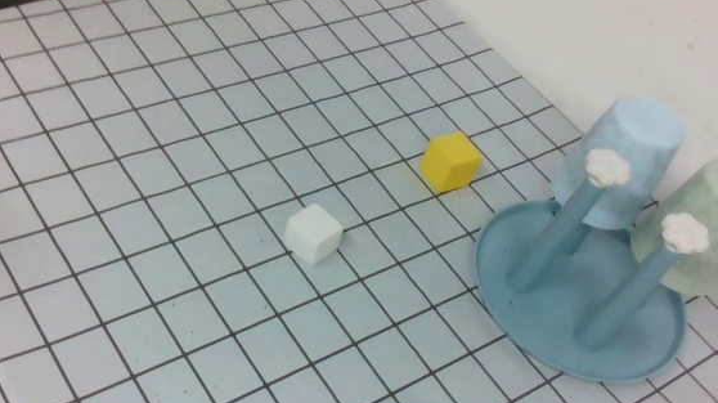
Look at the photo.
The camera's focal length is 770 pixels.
Q1. the yellow block at pixel 451,164 broader than 4 inches
A1. nope

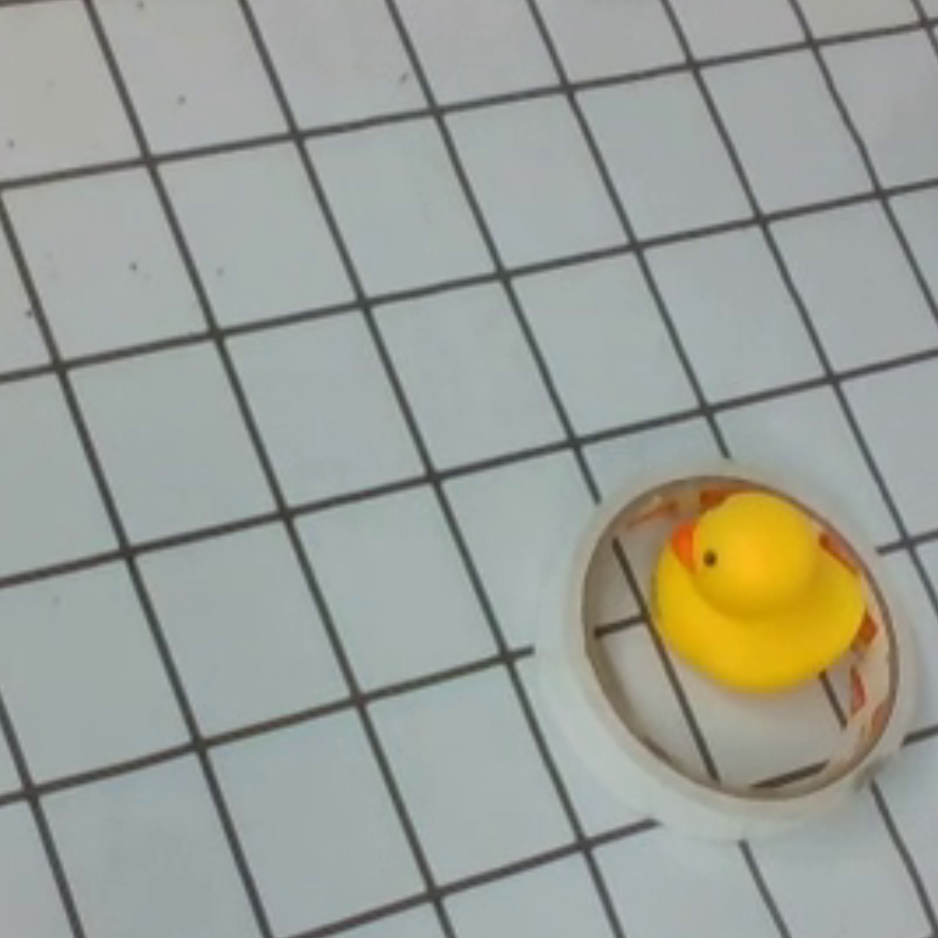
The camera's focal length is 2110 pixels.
Q2. the yellow rubber duck at pixel 754,600 broader than 4 inches
A2. nope

